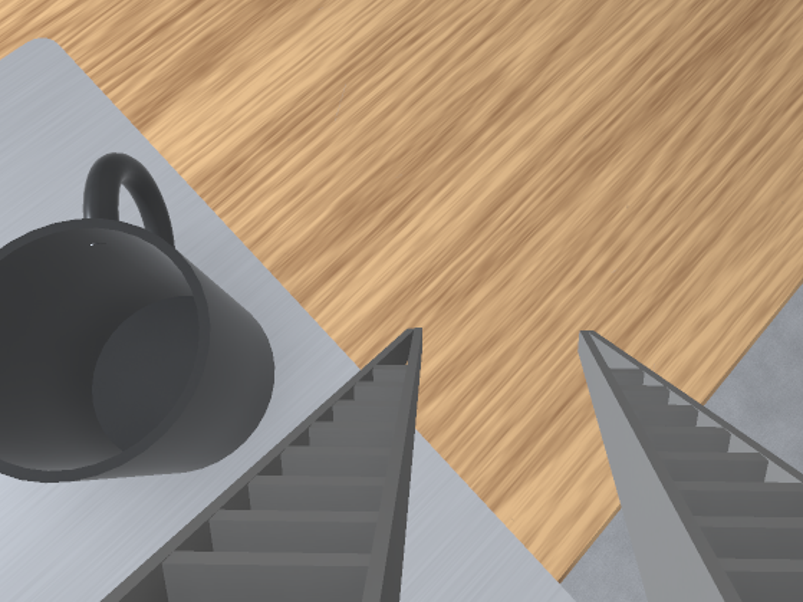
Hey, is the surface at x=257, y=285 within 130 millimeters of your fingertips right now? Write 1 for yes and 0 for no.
0
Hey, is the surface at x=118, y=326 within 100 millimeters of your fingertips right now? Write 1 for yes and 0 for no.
0
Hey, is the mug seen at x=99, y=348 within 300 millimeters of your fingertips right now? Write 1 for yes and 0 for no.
1
